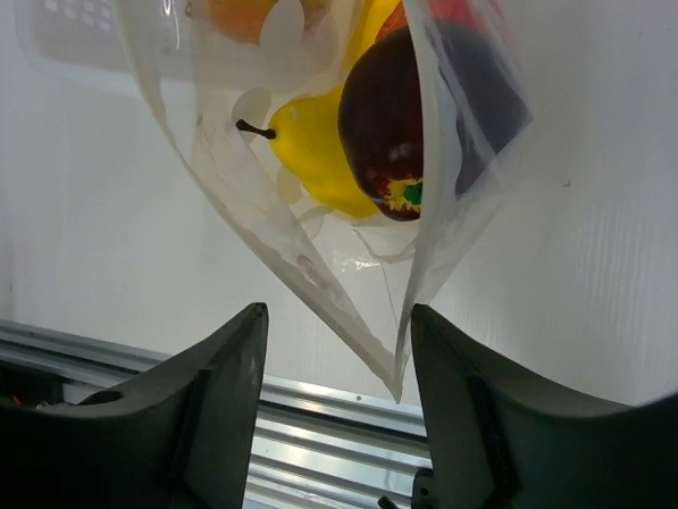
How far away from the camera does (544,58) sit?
0.31 m

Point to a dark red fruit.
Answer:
[382, 119]

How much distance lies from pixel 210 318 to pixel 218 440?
361mm

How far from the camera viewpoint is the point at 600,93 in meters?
0.30

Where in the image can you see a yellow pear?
(311, 140)

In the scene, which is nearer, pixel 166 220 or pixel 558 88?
pixel 558 88

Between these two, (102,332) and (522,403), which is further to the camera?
(102,332)

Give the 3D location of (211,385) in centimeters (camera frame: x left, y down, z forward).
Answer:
(2.5, 2.5, 8.6)

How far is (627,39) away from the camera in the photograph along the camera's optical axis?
0.964 feet

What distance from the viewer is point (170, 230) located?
44.0cm

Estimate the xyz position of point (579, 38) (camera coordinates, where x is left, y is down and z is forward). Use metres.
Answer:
(-0.166, -0.150, 0.303)

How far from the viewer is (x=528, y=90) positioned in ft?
1.04

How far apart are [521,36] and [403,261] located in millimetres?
187

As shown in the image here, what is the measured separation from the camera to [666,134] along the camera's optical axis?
293mm

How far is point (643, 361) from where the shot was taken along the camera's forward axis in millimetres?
313

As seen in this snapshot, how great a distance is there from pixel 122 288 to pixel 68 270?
0.252ft

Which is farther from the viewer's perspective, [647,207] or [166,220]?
[166,220]

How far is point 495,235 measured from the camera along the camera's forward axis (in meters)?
0.34

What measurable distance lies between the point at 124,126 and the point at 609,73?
0.42m
